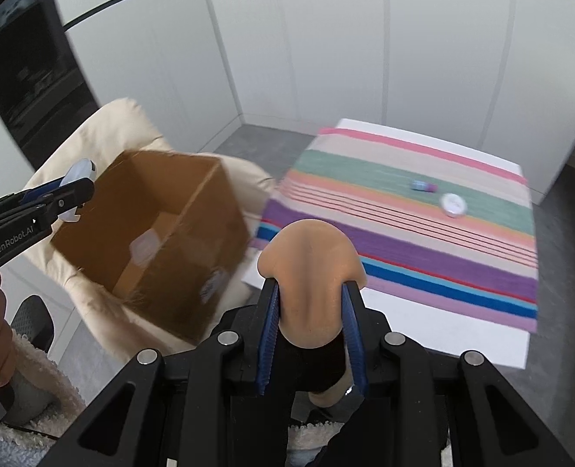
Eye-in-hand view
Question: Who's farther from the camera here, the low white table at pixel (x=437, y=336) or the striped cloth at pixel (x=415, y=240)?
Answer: the striped cloth

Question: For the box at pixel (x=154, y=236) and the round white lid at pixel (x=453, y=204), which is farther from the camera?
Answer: the box

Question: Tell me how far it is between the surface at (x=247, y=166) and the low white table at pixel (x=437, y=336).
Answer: 482 millimeters

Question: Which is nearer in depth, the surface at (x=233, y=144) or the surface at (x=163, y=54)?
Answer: the surface at (x=163, y=54)

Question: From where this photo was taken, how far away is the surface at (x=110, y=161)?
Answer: 585 millimeters

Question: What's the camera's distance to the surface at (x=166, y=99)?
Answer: 1052 millimeters

